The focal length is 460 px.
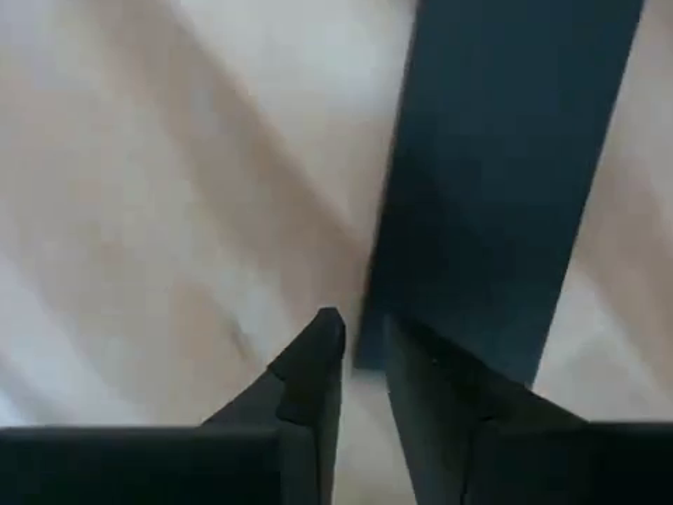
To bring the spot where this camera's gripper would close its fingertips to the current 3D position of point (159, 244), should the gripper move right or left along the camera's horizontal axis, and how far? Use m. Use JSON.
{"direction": "left", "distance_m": 0.059}

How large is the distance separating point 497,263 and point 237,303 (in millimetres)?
74

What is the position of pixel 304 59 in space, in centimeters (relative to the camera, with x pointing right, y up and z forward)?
(-0.8, 4.9, 11.7)

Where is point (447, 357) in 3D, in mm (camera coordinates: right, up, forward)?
(19, -18, 79)

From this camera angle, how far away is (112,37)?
0.117m

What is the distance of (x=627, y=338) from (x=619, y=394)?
0.058ft

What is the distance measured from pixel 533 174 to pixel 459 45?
3.8 centimetres

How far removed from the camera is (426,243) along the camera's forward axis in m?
0.125

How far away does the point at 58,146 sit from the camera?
12.4 centimetres

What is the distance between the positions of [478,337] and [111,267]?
0.108 m

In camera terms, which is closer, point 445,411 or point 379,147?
point 445,411

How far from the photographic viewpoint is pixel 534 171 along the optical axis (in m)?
0.121

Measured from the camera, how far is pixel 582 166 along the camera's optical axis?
0.120 m

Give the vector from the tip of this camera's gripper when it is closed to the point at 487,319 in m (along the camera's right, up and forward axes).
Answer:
(0.035, 0.000, 0.020)

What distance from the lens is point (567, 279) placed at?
0.420 ft

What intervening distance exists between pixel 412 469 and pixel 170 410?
0.088 meters

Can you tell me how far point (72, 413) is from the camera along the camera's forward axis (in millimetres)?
144

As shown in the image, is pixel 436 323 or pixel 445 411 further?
pixel 436 323

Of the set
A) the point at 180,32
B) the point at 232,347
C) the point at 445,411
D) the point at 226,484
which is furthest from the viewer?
the point at 232,347

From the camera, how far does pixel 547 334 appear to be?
0.131m

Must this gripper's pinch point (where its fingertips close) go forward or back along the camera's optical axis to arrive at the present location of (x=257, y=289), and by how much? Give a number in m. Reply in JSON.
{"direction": "forward", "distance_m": 0.023}

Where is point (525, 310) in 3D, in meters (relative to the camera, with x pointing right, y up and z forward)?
(0.053, -0.016, 0.129)

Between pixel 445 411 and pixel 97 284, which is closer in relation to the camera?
pixel 445 411

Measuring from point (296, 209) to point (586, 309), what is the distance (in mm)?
86

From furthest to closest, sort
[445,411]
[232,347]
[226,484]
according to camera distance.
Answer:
[232,347] → [445,411] → [226,484]

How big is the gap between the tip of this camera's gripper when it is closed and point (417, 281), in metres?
0.026

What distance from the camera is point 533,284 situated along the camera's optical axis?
12.7cm
